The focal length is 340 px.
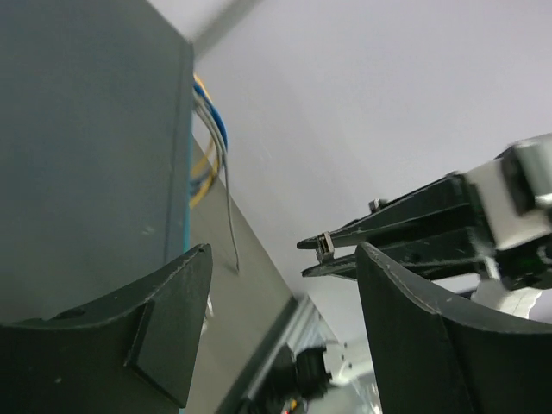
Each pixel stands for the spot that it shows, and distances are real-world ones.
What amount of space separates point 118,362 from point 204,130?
949 mm

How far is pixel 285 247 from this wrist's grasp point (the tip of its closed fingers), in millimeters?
817

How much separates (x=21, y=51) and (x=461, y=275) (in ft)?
1.09

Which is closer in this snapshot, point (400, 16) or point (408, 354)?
point (408, 354)

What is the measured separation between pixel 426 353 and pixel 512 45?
0.81 metres

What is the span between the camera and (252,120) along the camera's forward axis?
2.919ft

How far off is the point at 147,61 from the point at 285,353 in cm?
65.4

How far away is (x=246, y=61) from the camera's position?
2.800ft

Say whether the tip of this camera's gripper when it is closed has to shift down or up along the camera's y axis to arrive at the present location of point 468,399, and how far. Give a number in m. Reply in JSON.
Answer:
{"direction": "down", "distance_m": 0.017}

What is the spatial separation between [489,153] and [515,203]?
593 mm

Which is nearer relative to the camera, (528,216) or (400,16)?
(528,216)

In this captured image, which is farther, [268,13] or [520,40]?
[268,13]

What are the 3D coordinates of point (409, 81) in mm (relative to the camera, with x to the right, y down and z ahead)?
(285, -279, 741)

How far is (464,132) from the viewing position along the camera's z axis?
72.5 centimetres

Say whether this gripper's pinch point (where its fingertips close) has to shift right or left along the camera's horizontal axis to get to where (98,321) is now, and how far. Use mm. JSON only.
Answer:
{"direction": "left", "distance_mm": 37}

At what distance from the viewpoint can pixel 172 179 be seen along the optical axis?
277mm

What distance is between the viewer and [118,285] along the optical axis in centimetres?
18.8

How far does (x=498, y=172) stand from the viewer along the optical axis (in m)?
0.23

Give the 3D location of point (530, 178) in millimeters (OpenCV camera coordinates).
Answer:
(146, -17, 194)

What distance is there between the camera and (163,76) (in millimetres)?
345

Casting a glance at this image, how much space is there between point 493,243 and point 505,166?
0.172 feet

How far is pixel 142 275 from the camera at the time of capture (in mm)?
205

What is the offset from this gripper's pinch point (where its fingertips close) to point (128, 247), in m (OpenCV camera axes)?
(-0.094, 0.006, 0.057)

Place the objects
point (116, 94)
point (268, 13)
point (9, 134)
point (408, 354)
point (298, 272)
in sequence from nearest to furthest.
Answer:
point (408, 354)
point (9, 134)
point (116, 94)
point (268, 13)
point (298, 272)

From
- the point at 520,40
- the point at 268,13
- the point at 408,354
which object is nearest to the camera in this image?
the point at 408,354

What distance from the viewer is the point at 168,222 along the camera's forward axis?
0.812 feet

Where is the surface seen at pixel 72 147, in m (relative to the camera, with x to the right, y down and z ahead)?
(-0.129, -0.037, 0.207)
